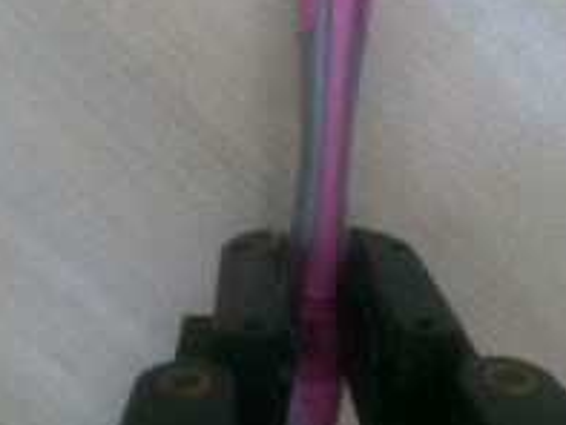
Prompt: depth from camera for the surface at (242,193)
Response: The surface at (242,193) sits about 0.123 m away.

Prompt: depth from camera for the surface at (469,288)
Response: The surface at (469,288) sits about 0.127 m away.

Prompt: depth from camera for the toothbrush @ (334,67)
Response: The toothbrush @ (334,67) sits about 0.085 m away.

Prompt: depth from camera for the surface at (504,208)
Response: The surface at (504,208) sits about 0.123 m away.

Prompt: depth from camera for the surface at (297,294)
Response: The surface at (297,294) sits about 0.092 m away.

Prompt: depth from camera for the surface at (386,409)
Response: The surface at (386,409) sits about 0.074 m away.

